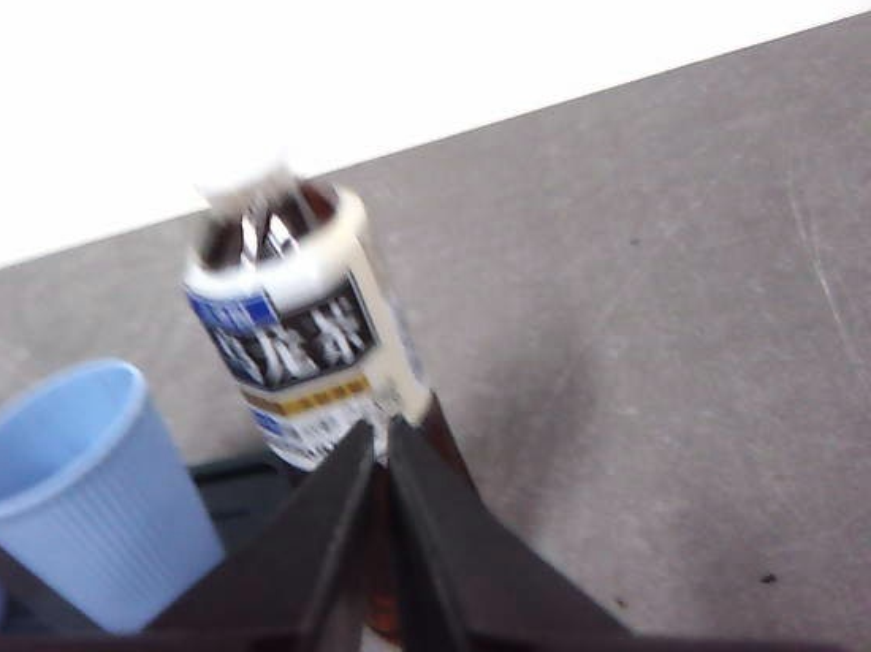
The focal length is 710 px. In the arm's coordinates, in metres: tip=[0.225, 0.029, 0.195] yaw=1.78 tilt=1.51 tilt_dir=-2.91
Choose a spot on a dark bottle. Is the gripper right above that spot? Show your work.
Dark bottle: at (295, 329)
Spot straight below the gripper: below the image
Gap right in the image: about -0.032 m
Gap up in the image: about 0.082 m
Image right, in the arm's axes = (cos(yaw), sin(yaw)) = (cos(1.78), sin(1.78)) = (-0.208, 0.978)
Image up, in the arm's axes = (-sin(yaw), cos(yaw)) = (-0.978, -0.208)
Move = gap right * image right + gap up * image up = -0.032 * (-0.208, 0.978) + 0.082 * (-0.978, -0.208) = (-0.074, -0.048) m
New position = tip + move = (0.225, 0.029) + (-0.074, -0.048) = (0.151, -0.019) m
Length of the move = sqrt((-0.074)^2 + (-0.048)^2) = 0.088 m
Lined up (within 0.02 m)? 0.088 >= 0.02, so no
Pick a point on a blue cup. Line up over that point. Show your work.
Blue cup: at (79, 485)
Spot straight below the gripper: below the image
Gap right in the image: about -0.138 m
Gap up in the image: about 0.104 m
Image right, in the arm's axes = (cos(yaw), sin(yaw)) = (cos(1.78), sin(1.78)) = (-0.208, 0.978)
Image up, in the arm's axes = (-sin(yaw), cos(yaw)) = (-0.978, -0.208)
Move = gap right * image right + gap up * image up = -0.138 * (-0.208, 0.978) + 0.104 * (-0.978, -0.208) = (-0.073, -0.157) m
New position = tip + move = (0.225, 0.029) + (-0.073, -0.157) = (0.152, -0.128) m
Length of the move = sqrt((-0.073)^2 + (-0.157)^2) = 0.173 m
Lined up already (within 0.02 m)? 0.173 >= 0.02, so no
